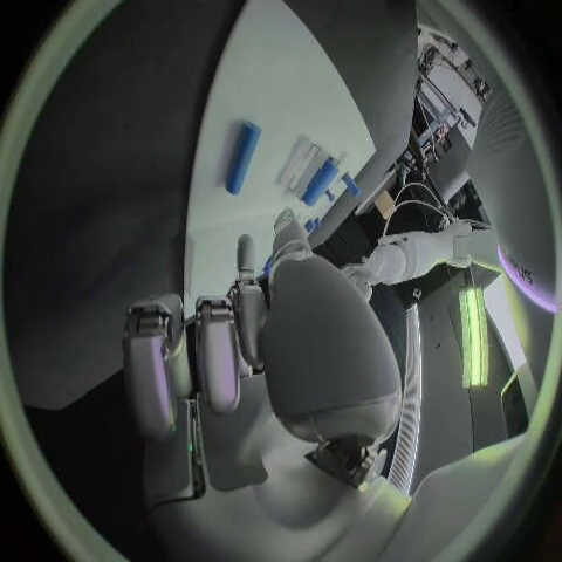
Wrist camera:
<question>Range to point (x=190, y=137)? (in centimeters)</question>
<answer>7.9 cm.</answer>
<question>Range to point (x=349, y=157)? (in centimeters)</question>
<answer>23.2 cm.</answer>
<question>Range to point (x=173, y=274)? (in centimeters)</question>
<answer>17.3 cm.</answer>
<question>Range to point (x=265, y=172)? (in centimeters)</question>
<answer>15.0 cm.</answer>
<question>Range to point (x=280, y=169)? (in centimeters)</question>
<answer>16.1 cm.</answer>
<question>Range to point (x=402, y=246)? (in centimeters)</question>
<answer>34.2 cm.</answer>
